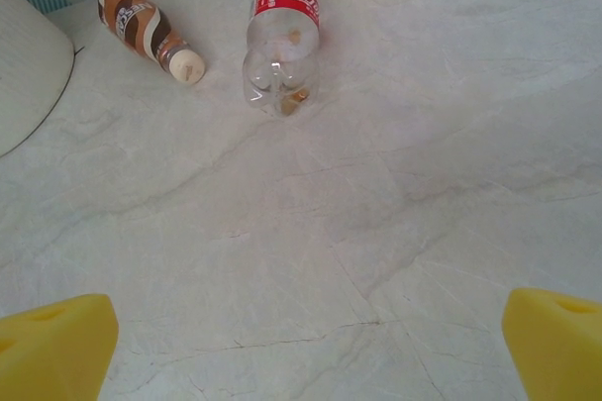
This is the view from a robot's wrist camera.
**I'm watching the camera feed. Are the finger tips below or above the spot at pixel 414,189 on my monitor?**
Below.

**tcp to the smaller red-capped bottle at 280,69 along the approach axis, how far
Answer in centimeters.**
22.6 centimeters.

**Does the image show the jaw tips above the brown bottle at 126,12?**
No.

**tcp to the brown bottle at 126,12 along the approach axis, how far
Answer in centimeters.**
36.9 centimeters.

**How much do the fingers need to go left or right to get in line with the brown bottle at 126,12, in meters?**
Left by 0.188 meters.

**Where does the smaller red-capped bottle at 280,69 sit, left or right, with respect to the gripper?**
Left.

